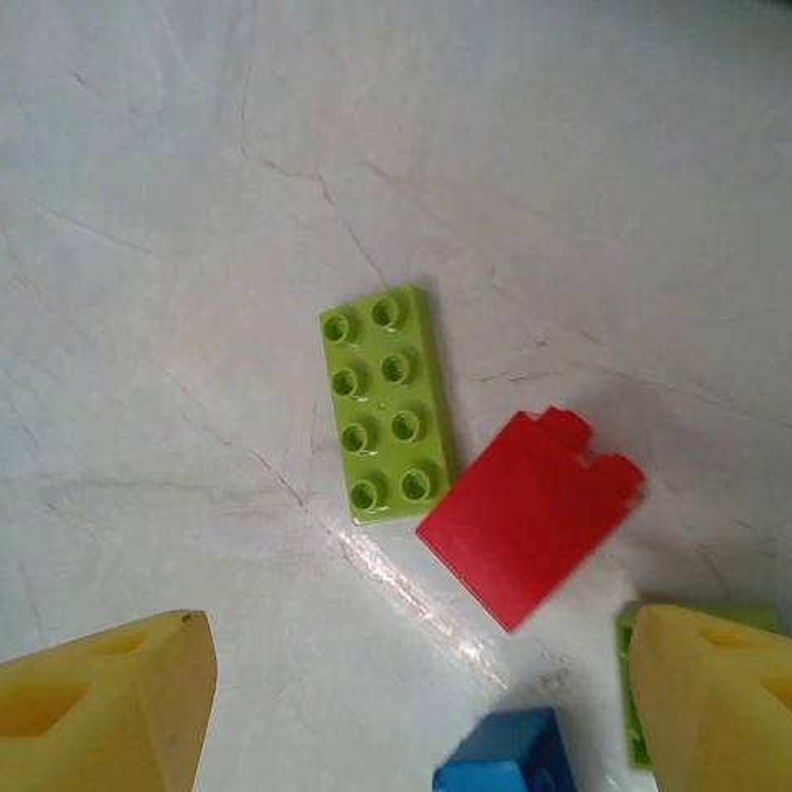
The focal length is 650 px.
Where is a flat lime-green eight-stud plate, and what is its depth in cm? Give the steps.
Pixel: (386, 405)
Edges: (373, 295), (408, 516)
Apparent size = sqrt((408 - 373)**2 + (516 - 295)**2) = 224 px
Physical size ~ 6.2 cm
Distance from the camera = focal length * physical size / apparent size = 650 * 6.2 / 224 = 18.0 cm
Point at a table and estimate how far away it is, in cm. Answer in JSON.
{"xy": [106, 216], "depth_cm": 25.1}
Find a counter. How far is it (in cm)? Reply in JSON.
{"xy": [139, 248], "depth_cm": 24.1}
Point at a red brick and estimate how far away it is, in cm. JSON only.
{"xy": [532, 517], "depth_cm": 14.0}
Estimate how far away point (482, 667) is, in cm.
17.4
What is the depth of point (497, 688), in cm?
17.2
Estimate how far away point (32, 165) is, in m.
0.273
